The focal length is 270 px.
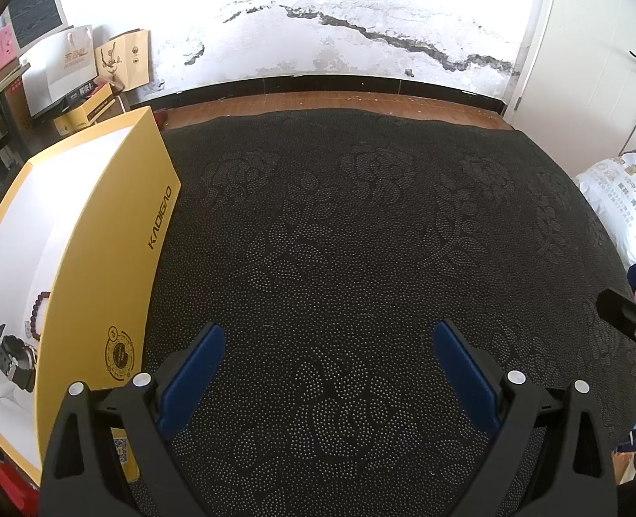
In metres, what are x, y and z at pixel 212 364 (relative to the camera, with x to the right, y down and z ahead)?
(-0.043, 0.044, 0.098)

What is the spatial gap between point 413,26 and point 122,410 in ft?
5.454

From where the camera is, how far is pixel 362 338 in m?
0.192

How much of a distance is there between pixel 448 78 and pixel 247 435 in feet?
5.956

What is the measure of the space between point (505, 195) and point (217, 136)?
398 millimetres

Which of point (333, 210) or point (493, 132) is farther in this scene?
point (493, 132)

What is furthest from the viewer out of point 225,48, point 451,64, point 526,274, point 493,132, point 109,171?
point 451,64

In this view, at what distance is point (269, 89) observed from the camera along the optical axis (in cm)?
127.1

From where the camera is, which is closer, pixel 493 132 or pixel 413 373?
pixel 413 373

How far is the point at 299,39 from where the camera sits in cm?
103.5

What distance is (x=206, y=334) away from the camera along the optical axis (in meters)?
0.098

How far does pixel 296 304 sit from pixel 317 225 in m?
0.079

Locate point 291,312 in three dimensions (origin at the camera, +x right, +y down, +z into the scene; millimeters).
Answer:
(-20, 42, 202)

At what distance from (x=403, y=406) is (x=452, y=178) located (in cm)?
26.2

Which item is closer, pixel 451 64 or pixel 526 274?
pixel 526 274

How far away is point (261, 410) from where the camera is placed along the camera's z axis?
6.41 inches

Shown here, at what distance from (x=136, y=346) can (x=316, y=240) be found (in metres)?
0.180

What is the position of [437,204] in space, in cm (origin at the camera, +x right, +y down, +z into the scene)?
(12.9, -5.8, 26.4)

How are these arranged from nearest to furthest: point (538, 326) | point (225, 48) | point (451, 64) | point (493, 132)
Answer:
point (538, 326) < point (493, 132) < point (225, 48) < point (451, 64)

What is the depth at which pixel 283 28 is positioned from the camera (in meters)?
0.973

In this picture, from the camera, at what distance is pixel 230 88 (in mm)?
1231

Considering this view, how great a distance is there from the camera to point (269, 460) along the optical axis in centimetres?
14.3

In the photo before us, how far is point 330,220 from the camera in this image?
9.81 inches
